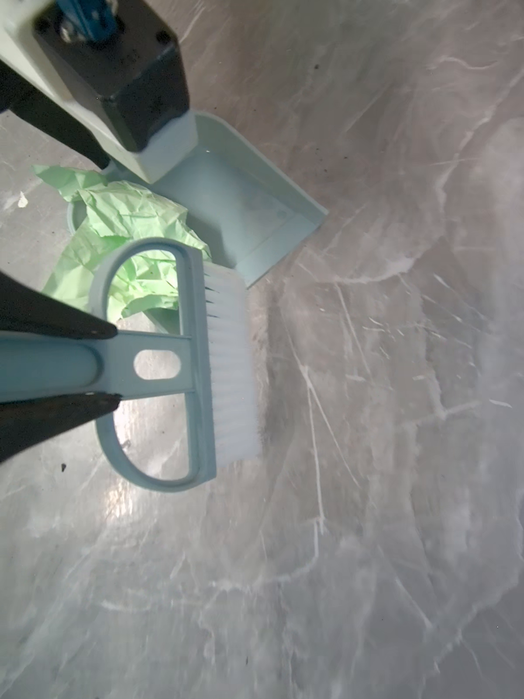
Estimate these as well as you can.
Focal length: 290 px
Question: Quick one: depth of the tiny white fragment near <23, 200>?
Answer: 23.0 cm

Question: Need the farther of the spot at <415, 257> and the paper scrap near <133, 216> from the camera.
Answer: the spot at <415, 257>

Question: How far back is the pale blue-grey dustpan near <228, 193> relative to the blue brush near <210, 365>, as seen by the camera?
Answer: 10.1 cm

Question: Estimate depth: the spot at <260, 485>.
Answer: 17.3 cm

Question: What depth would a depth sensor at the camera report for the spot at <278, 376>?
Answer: 18.8 cm

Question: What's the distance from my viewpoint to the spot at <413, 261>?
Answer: 20.1 cm

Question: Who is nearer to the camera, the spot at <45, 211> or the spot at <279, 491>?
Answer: the spot at <279, 491>

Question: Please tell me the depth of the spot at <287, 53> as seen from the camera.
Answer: 24.7 cm

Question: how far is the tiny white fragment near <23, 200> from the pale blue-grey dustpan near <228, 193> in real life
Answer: 14.4 cm

